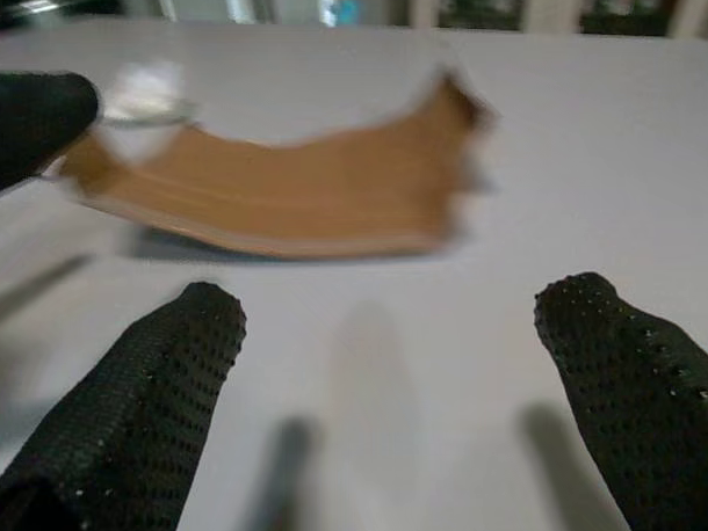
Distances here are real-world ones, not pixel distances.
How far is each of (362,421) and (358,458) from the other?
0.043 ft

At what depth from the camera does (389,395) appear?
0.161m

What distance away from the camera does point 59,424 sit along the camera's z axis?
2.34 inches

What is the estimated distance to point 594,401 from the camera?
0.081 m

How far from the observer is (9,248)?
0.238 m

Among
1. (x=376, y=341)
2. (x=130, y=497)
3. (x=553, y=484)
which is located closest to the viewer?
(x=130, y=497)

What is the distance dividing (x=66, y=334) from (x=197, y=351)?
0.473ft

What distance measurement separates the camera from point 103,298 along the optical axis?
8.12 inches

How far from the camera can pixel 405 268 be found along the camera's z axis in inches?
8.41

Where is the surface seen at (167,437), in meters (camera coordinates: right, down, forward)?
(-0.027, 0.025, 0.069)

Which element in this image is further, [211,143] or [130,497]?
[211,143]

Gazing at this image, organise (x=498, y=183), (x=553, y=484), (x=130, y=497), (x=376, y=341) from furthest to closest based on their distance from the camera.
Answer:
(x=498, y=183), (x=376, y=341), (x=553, y=484), (x=130, y=497)

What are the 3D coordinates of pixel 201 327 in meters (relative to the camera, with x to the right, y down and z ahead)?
(-0.026, 0.011, 0.079)

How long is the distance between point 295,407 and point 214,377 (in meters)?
0.077

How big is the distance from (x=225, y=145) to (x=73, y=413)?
9.51 inches

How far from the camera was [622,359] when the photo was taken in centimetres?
7.3

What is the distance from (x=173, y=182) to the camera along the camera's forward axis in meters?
0.239

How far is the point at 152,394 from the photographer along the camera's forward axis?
0.066 meters

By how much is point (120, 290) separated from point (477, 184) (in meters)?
0.193

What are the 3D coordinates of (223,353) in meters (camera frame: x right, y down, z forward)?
(-0.025, 0.017, 0.091)

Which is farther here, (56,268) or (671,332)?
(56,268)

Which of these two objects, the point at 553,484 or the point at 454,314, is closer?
the point at 553,484
